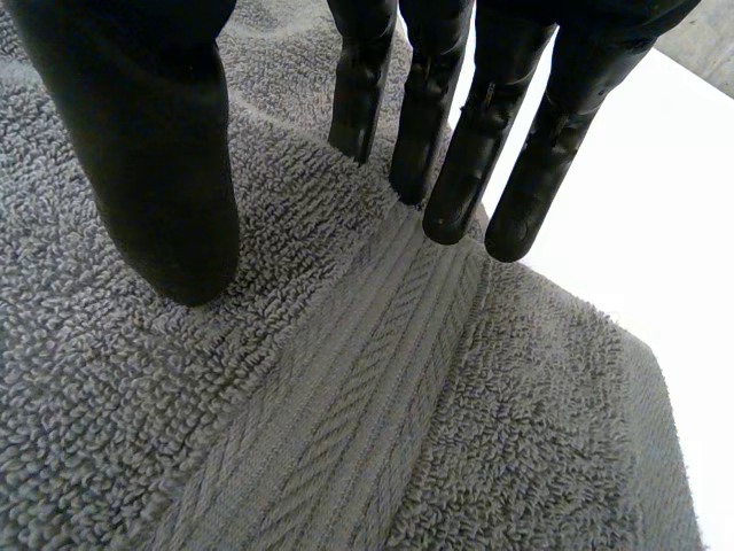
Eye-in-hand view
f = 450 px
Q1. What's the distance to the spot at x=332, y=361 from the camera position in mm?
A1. 108

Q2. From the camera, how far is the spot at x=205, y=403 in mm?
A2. 95

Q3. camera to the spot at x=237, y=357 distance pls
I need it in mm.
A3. 102

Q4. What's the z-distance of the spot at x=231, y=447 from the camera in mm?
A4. 91

